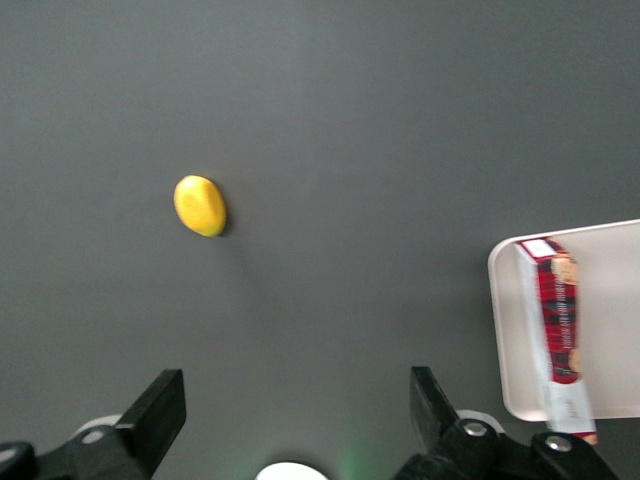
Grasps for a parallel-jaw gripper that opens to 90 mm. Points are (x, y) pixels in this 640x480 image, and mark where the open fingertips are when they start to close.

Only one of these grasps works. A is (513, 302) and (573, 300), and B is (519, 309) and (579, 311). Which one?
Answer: B

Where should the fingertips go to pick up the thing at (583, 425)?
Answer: [[529, 349], [579, 344]]

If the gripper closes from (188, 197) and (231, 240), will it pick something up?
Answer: No

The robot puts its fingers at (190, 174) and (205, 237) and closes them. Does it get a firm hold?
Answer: Yes

